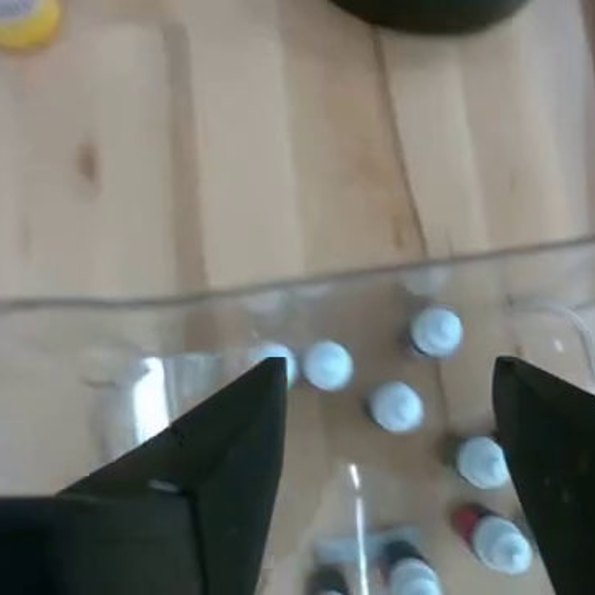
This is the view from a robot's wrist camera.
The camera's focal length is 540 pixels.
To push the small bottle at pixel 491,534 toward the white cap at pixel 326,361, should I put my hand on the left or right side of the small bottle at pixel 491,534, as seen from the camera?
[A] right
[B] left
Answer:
[A] right
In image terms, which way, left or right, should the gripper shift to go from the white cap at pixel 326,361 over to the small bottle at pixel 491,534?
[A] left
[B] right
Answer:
[B] right
